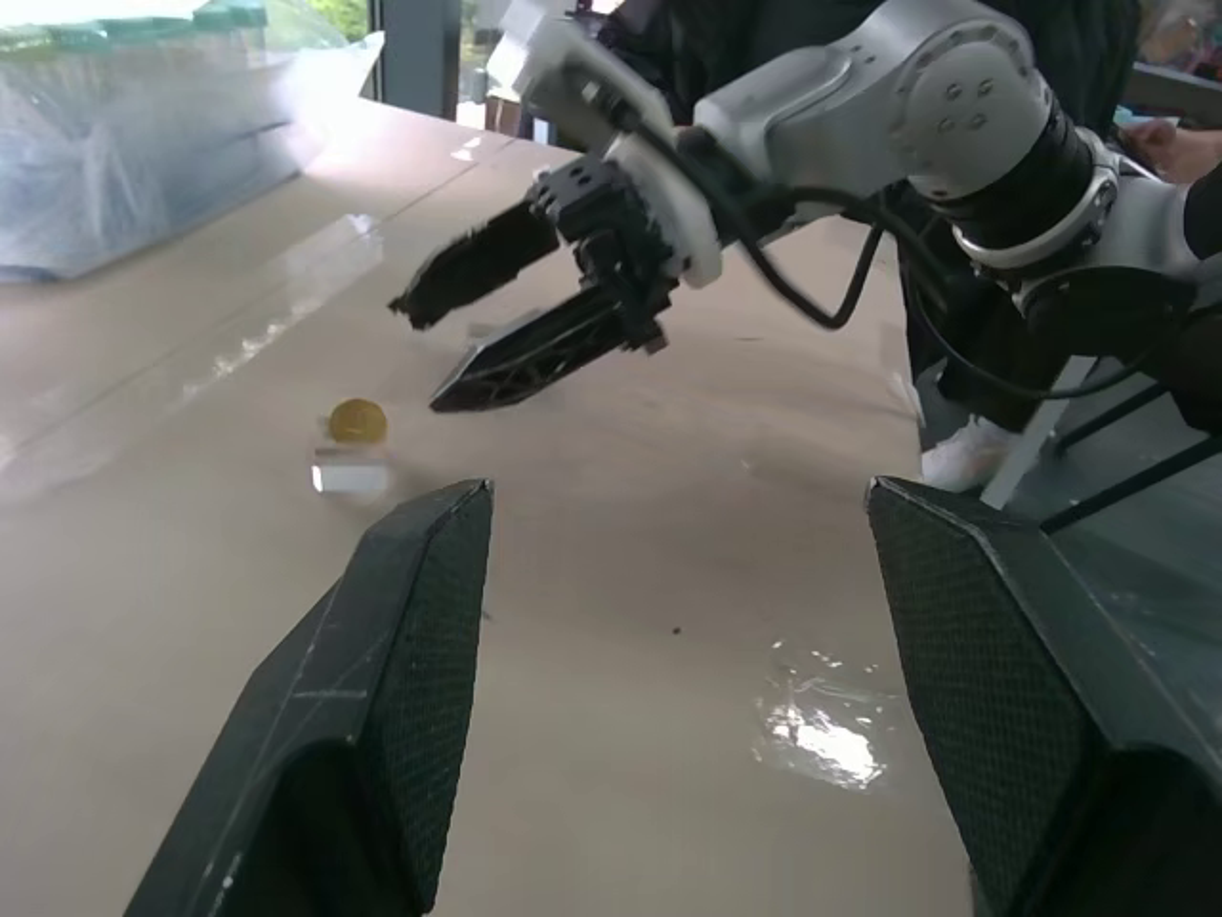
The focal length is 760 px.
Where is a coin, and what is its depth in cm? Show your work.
Pixel: (358, 421)
Opposite edges: (329, 422), (386, 422)
Size in pixels = 386 - 329 = 57 px
True size ≈ 2.2 cm
Depth = focal length * true size / size in pixels = 760 * 2.2 / 57 = 29.3 cm
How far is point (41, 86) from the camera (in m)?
0.365
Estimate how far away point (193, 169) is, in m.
0.462
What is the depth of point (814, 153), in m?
0.269
